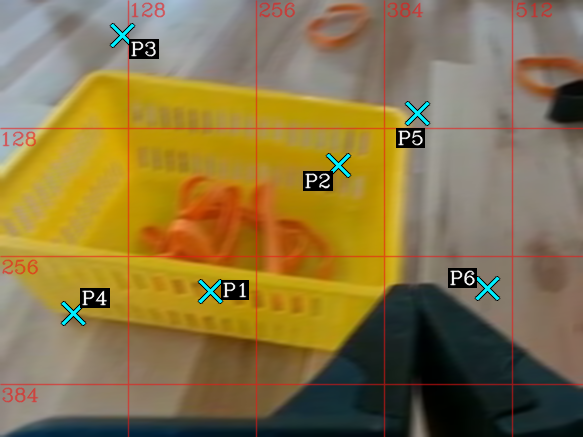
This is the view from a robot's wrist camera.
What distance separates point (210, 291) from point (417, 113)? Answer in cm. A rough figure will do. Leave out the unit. 21
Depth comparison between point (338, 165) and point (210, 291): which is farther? point (338, 165)
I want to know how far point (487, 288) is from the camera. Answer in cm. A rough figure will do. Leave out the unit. 25
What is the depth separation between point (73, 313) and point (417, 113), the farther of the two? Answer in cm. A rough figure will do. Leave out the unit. 12
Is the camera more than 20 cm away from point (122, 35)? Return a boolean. True
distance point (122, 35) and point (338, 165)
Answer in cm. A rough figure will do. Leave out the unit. 24
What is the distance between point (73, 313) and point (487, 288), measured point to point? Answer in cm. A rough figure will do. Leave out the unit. 18
